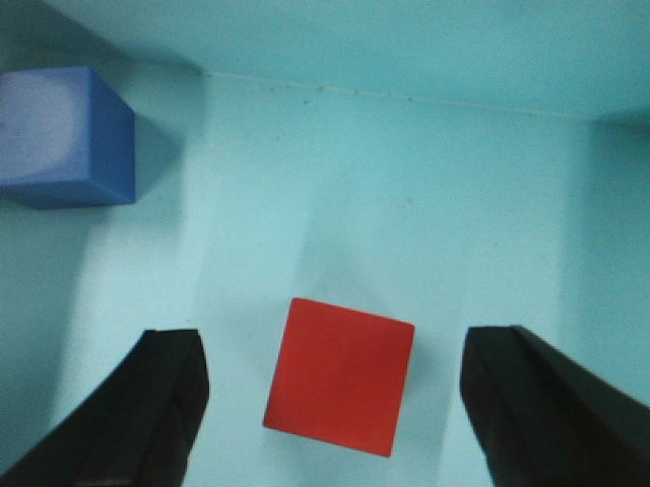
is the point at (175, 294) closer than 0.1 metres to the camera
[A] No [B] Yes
[A] No
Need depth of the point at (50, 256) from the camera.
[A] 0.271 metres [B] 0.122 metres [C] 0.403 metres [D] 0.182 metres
[D] 0.182 metres
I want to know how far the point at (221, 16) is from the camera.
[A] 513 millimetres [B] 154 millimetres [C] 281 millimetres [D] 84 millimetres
[B] 154 millimetres
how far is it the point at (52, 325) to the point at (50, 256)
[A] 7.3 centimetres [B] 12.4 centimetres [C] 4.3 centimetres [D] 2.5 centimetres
[D] 2.5 centimetres
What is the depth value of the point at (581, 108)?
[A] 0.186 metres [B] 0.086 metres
[A] 0.186 metres
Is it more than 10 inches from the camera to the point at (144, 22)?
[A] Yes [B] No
[B] No
